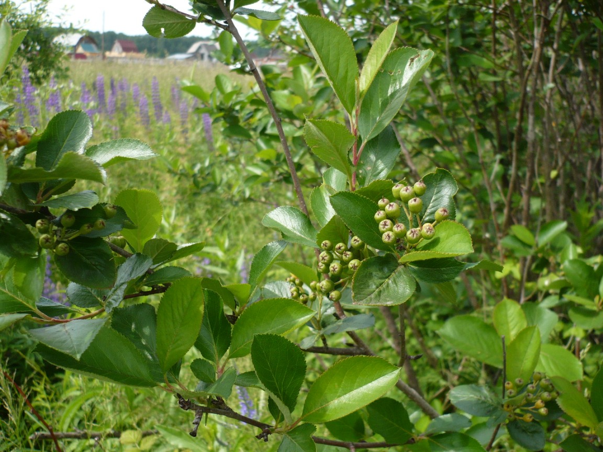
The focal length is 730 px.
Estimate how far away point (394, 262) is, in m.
0.489
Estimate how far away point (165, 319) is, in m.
0.479
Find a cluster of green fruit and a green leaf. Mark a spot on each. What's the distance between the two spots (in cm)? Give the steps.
Cluster of green fruit: pixel (67, 230), depth: about 48.2 cm
Green leaf: pixel (105, 360), depth: about 46.7 cm
Offset across the image: about 8.7 cm
Depth offset = 48.2 - 46.7 = 1.5 cm
Distance = sqrt(offset across the image^2 + depth offset^2) = sqrt(8.7^2 + 1.5^2) = 8.8 cm
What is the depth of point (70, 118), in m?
0.481
